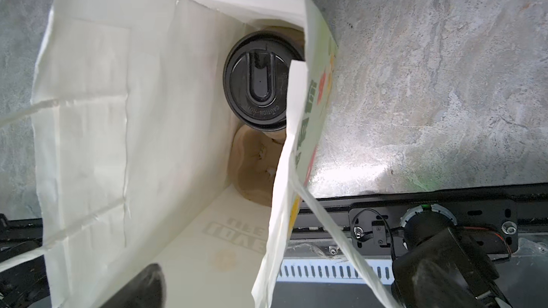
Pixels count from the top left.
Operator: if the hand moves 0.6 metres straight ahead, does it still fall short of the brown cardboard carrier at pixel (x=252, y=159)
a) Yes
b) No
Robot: b
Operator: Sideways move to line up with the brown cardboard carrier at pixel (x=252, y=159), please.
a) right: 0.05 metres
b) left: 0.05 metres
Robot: b
